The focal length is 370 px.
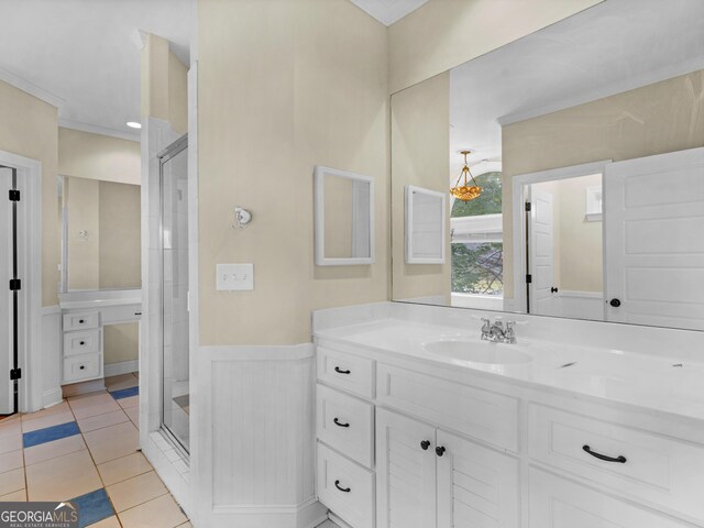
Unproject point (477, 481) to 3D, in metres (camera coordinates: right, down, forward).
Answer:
(0.39, 0.68, 1.14)

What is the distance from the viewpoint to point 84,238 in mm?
3650

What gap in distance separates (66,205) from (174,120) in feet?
6.39

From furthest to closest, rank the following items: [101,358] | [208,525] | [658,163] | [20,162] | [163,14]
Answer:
1. [101,358]
2. [20,162]
3. [163,14]
4. [208,525]
5. [658,163]

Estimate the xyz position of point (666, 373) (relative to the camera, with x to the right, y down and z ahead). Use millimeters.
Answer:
(973, 339, 1138)

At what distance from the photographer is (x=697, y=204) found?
1.20m

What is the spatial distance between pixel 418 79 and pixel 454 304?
48.1 inches

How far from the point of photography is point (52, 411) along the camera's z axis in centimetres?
308

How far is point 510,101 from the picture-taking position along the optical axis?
5.57 ft

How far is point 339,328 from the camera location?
1.80m

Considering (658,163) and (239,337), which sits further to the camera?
(239,337)

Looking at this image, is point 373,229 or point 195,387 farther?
point 373,229

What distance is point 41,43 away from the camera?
2463mm

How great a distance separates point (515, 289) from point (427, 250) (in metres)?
0.53

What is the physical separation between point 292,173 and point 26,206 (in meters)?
2.76

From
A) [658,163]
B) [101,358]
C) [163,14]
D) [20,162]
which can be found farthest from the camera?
[101,358]

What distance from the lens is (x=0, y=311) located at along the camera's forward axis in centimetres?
296

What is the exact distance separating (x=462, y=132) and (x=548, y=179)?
51cm

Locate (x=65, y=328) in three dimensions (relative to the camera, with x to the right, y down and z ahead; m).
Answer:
(-2.61, 0.59, 3.34)

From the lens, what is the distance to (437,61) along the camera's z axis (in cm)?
190

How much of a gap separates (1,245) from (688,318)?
4.30 meters

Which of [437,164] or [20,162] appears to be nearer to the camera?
[437,164]

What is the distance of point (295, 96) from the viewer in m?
1.66
